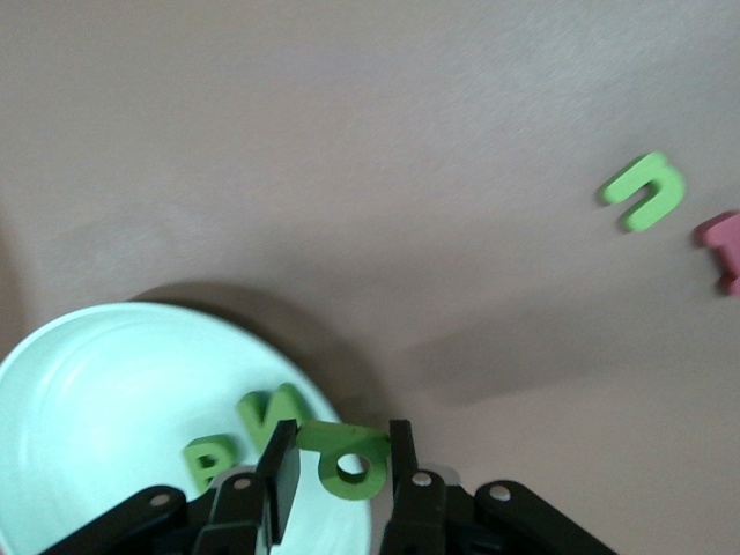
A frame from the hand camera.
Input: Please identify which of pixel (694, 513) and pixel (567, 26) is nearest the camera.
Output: pixel (567, 26)
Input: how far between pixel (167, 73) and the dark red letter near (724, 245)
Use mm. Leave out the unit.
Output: 241
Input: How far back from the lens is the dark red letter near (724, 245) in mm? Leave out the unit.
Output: 172
